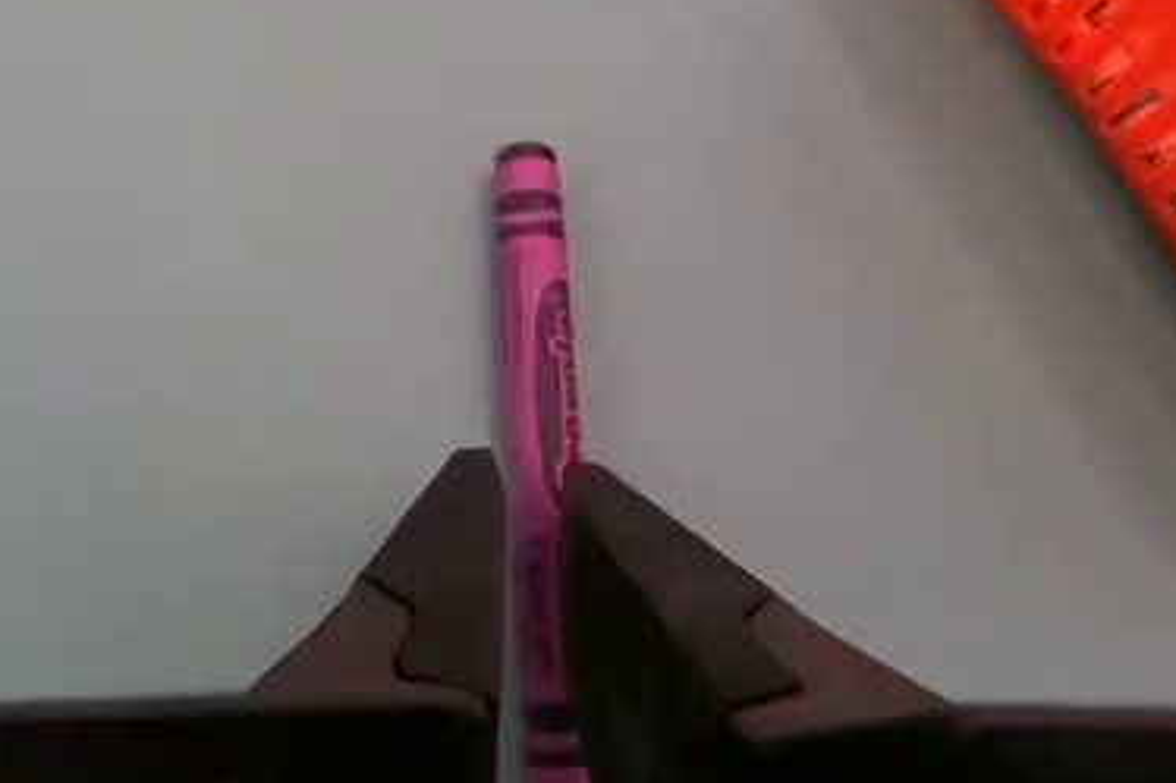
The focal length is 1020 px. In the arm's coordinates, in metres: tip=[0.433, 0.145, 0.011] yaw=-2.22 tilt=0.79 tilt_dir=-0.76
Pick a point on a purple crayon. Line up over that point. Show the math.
Purple crayon: at (529, 328)
Going straight down, the gripper lands at: (534, 535)
Gap right in the image ≈ -0.002 m
Gap up in the image ≈ 0.022 m
Image right, in the arm's axes = (cos(yaw), sin(yaw)) = (cos(-2.22), sin(-2.22)) = (-0.605, -0.797)
Image up, in the arm's axes = (-sin(yaw), cos(yaw)) = (0.797, -0.605)
Move = gap right × image right + gap up × image up = -0.002 × (-0.605, -0.797) + 0.022 × (0.797, -0.605) = (0.019, -0.012) m
Goal = tip + move = (0.433, 0.145) + (0.019, -0.012) = (0.452, 0.133) m
Length of the move = √(0.019² + (-0.012)²) = 0.022 m
Already lined up (within 0.02 m)? 0.022 ≥ 0.02, so no
